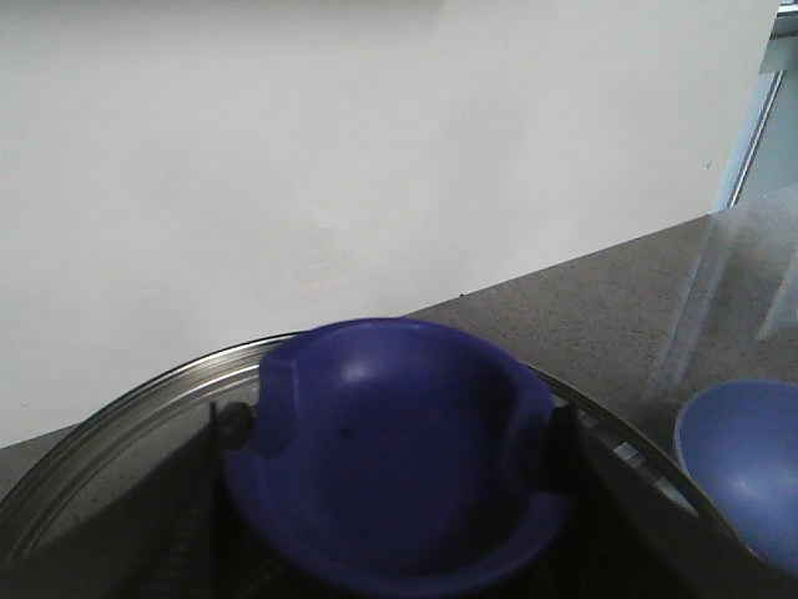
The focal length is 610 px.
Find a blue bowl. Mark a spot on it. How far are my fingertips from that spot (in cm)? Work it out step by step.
Where the fingertips would meet: pixel (397, 449), depth ≈ 11.6 cm
Blue bowl: pixel (389, 468), depth ≈ 11.1 cm
Forward = object depth - fingertip depth = 11.1 - 11.6 = -0.5 cm
Right of the fingertips ≈ -0.1 cm
Down from the fingertips ≈ 0.2 cm
Straight-line distance = √(forward² + right² + down²) = √((-0.5)² + (-0.1)² + 0.2²) = 0.5 cm
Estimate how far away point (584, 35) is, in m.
0.477
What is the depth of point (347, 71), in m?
0.383
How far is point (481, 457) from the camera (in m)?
0.112
